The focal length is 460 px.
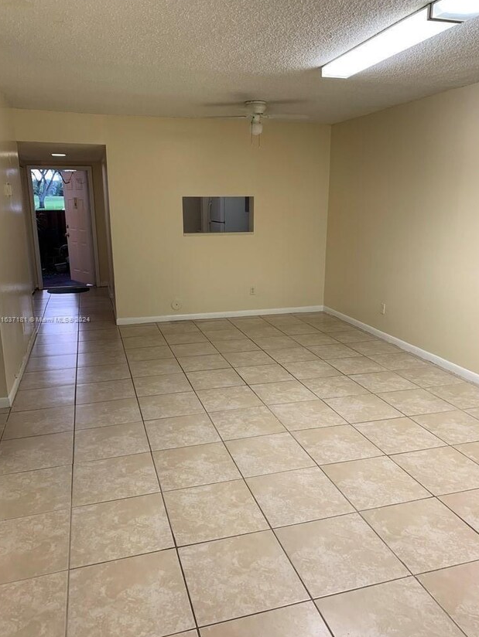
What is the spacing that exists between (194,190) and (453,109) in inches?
108

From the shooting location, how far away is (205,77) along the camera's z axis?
3389 millimetres

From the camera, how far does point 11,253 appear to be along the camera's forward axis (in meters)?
3.88

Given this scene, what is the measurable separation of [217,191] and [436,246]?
101 inches

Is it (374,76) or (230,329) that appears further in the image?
(230,329)

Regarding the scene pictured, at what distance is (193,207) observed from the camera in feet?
25.6

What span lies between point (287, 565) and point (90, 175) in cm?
678

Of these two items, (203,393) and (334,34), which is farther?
(203,393)

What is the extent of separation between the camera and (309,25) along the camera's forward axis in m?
2.42

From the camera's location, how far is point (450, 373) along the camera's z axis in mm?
3886

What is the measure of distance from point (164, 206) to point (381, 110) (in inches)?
97.6

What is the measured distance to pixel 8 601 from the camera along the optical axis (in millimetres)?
1648

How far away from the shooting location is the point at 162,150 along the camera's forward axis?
5112mm

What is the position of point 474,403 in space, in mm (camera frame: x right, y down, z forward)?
(1666, 606, 3290)

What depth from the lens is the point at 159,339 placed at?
4857 mm

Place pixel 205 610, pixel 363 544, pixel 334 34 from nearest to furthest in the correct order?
pixel 205 610 < pixel 363 544 < pixel 334 34

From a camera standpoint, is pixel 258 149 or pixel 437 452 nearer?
pixel 437 452

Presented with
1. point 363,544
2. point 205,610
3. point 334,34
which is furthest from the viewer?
point 334,34

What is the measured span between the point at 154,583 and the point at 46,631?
38 centimetres

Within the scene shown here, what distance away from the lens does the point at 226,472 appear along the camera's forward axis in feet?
8.04

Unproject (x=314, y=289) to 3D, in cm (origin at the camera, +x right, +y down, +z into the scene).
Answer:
(98, -38, 609)

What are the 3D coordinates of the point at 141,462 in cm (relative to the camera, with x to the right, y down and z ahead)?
(-54, 79, 254)

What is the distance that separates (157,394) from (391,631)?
2254mm
